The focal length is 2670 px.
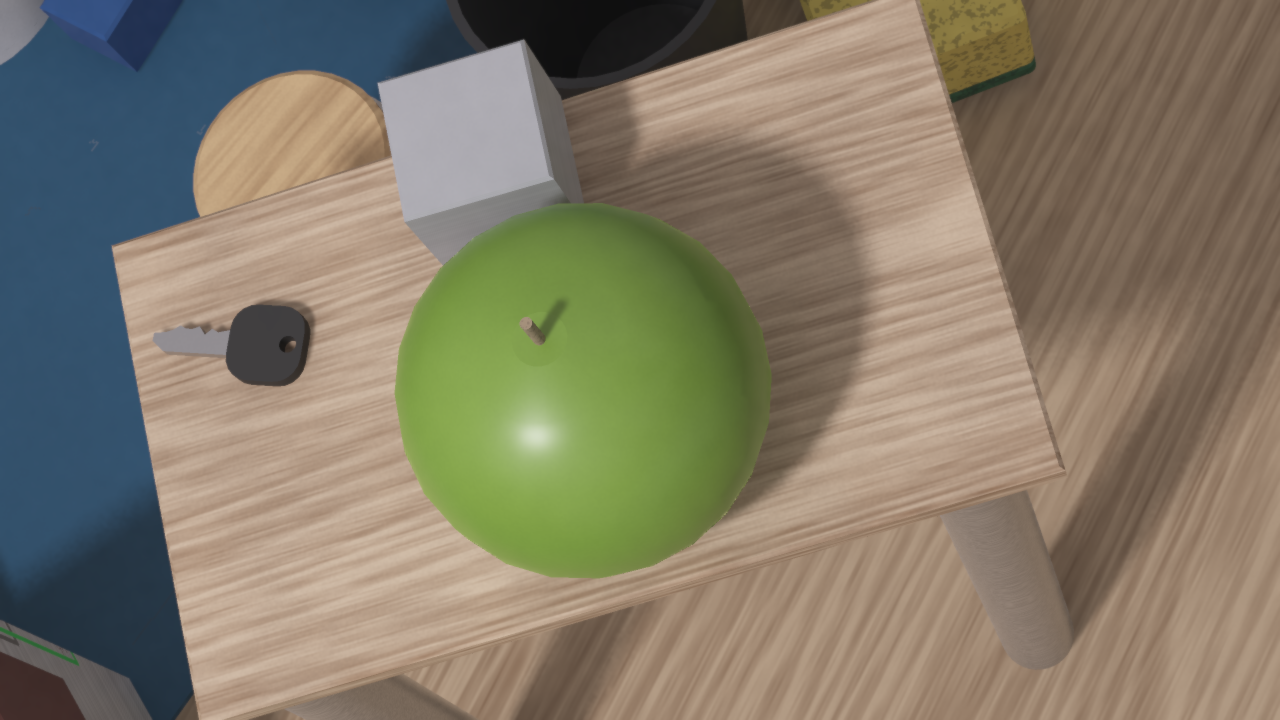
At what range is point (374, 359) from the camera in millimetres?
601

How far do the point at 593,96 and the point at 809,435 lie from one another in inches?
3.79

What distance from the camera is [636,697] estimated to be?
77.6cm

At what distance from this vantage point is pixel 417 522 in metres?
0.587

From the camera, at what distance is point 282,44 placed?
86.3 centimetres

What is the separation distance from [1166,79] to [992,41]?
0.197 feet

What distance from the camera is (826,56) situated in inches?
23.56

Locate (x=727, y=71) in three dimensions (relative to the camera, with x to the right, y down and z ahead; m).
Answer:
(0.020, -0.065, 0.603)

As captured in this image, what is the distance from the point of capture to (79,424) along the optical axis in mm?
839

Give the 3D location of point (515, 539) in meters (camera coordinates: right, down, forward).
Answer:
(-0.025, 0.036, 0.528)

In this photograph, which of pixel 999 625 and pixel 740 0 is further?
pixel 740 0

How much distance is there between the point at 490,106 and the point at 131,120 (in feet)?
1.055

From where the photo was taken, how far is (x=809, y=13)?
782mm

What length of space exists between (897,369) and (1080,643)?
0.679 feet

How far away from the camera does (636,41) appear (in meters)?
0.831

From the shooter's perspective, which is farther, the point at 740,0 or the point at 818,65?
the point at 740,0

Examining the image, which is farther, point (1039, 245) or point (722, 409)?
point (1039, 245)

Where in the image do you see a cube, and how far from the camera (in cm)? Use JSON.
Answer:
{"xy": [477, 145], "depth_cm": 57.3}
